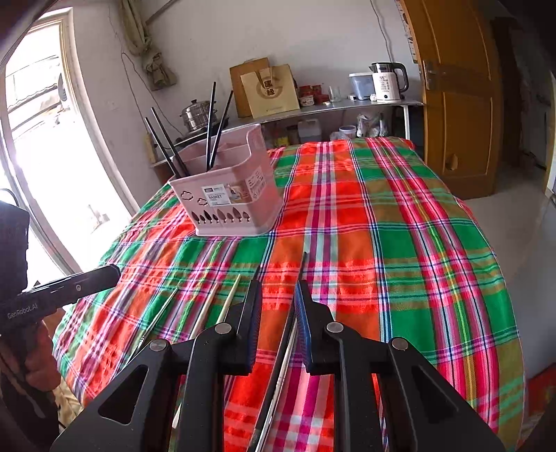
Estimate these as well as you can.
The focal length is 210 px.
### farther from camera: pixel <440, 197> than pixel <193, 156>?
nope

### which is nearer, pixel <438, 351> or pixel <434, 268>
pixel <438, 351>

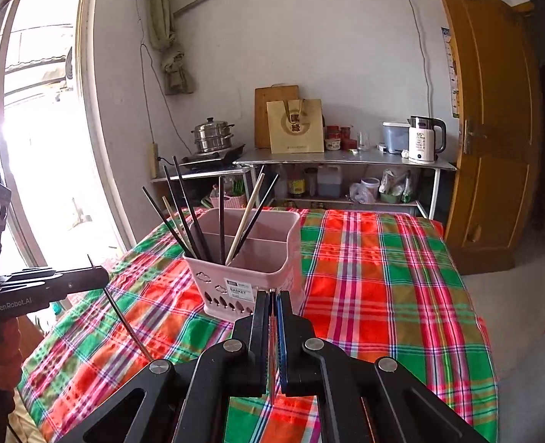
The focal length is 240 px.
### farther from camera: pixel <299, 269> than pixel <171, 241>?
nope

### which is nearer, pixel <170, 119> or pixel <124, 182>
pixel <124, 182>

